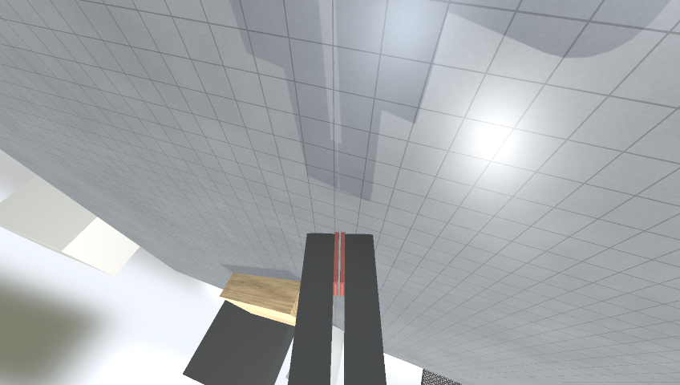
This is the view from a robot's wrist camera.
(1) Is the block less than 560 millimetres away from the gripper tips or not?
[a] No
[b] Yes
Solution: [b]
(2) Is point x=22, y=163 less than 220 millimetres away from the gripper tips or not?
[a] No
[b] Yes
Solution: [a]
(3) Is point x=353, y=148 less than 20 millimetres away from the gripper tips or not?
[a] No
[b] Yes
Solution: [a]
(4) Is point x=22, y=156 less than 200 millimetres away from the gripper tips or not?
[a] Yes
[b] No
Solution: [b]
